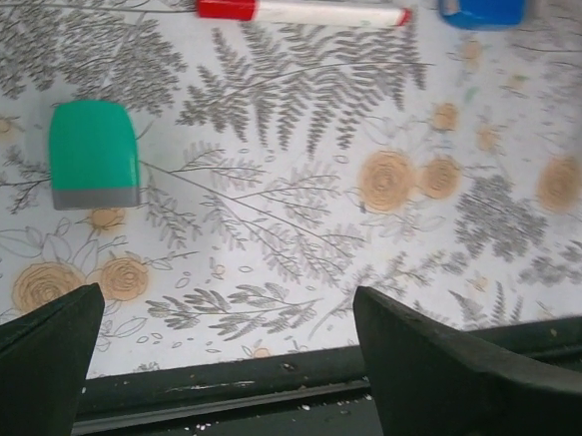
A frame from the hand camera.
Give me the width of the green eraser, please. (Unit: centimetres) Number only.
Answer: 4.1
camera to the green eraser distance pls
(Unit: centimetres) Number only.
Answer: 20.9
